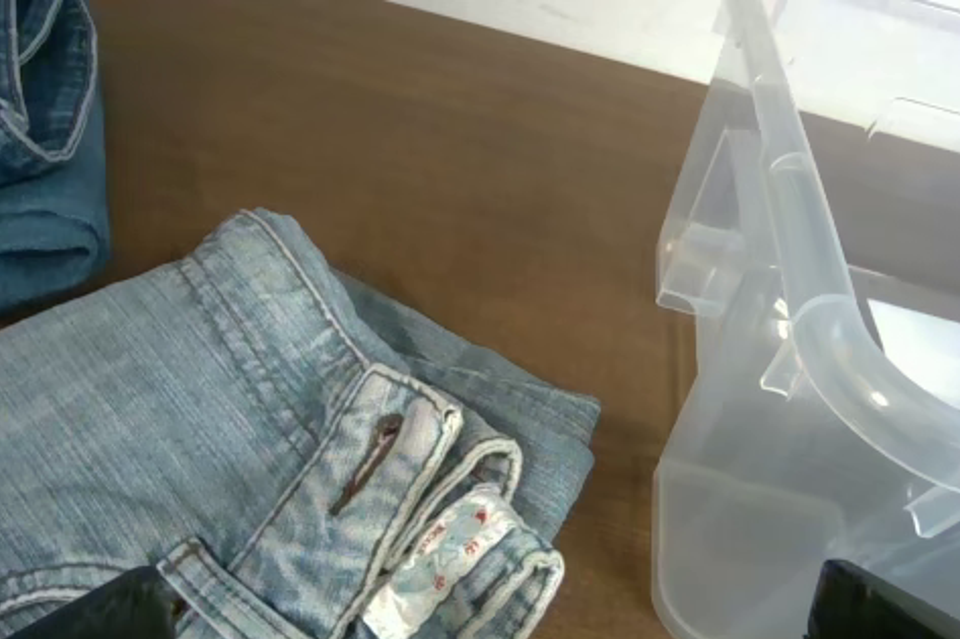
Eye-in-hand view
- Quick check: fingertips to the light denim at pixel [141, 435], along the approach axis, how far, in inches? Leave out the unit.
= 3.6
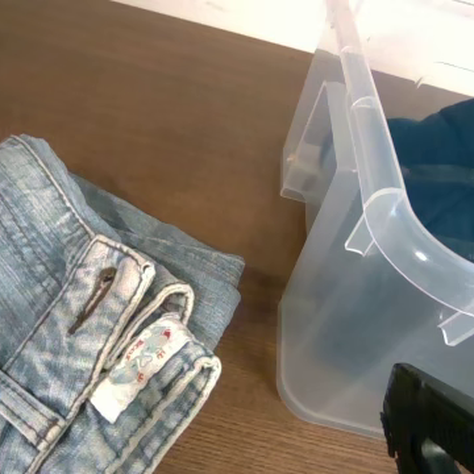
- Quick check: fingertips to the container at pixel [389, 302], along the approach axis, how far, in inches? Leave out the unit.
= 2.1
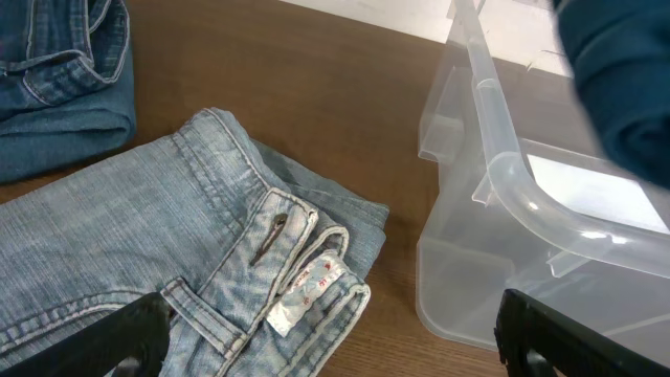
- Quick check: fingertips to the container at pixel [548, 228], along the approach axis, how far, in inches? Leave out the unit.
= 0.9
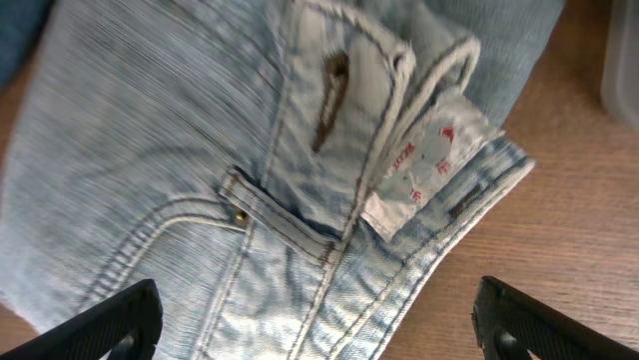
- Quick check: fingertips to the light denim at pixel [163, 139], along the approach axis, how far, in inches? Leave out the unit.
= 2.1
